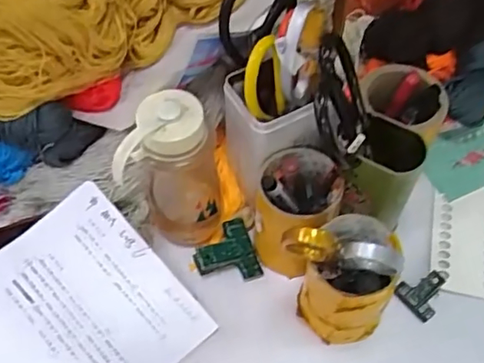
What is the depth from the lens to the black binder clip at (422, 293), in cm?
59.6
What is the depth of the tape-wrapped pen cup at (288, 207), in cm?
57.5
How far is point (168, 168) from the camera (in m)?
0.514
